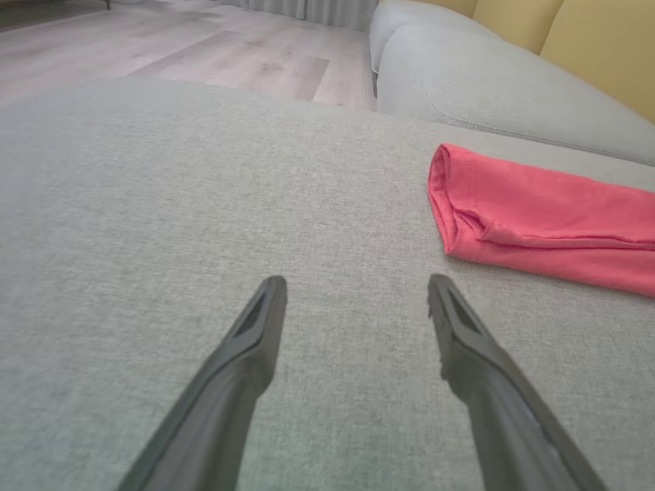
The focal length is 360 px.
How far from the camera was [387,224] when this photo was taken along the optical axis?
0.217 m

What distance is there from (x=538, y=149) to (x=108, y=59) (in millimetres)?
1804

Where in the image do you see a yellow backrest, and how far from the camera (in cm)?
(621, 41), 94.3 cm

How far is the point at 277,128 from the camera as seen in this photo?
0.312 meters

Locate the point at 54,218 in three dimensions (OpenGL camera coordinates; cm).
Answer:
(-14.1, 1.4, -19.6)

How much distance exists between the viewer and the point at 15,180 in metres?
0.220

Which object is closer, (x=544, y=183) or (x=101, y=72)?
(x=544, y=183)

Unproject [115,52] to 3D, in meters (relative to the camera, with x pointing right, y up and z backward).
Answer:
(-0.946, 0.862, -1.688)

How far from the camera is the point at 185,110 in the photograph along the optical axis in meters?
0.326

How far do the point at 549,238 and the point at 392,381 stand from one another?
12.3 centimetres

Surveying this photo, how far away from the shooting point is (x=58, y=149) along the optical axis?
0.827ft

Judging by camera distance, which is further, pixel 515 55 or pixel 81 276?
pixel 515 55

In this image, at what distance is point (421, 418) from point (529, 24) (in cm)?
187.9

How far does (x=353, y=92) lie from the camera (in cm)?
172.3

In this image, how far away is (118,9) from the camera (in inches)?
96.25

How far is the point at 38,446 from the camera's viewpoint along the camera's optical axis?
119 millimetres

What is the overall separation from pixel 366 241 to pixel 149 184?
0.441 ft
